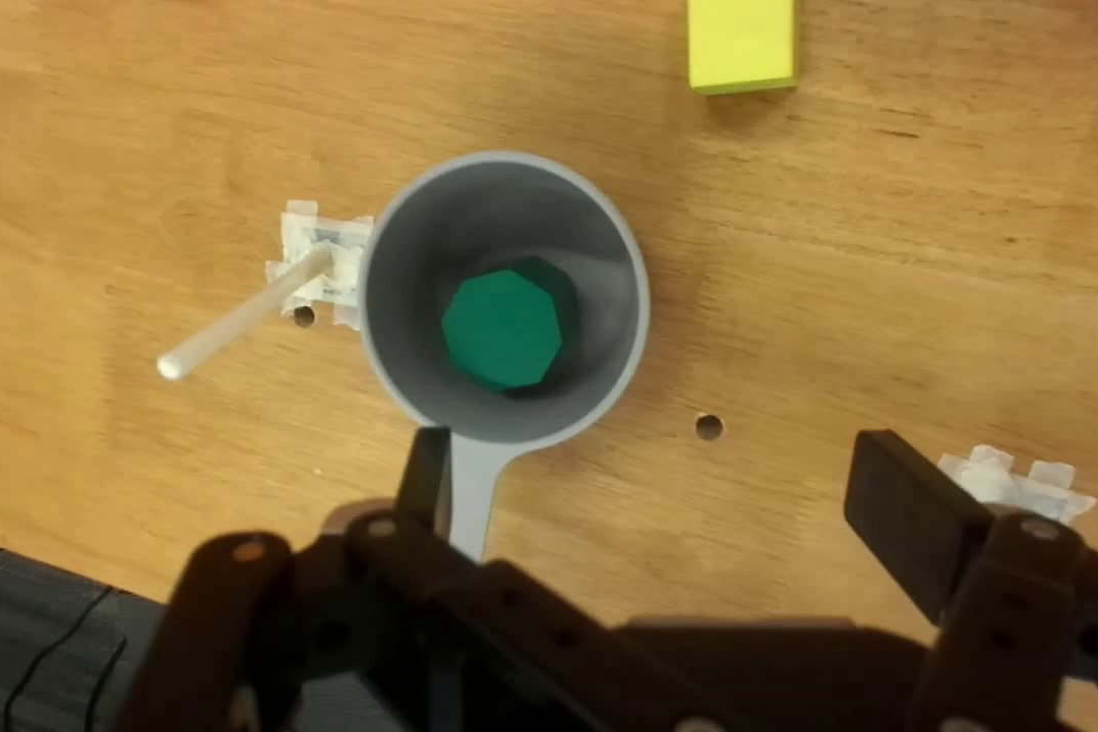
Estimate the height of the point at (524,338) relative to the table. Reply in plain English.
Measured up from the table, the point at (524,338) is at 42 millimeters.
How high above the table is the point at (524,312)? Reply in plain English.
Measured up from the table, the point at (524,312) is at 42 millimeters.
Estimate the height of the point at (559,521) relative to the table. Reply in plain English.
Relative to the table, the height of the point at (559,521) is 0 millimeters.
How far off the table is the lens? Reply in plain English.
The lens's height over the table is 262 millimeters.
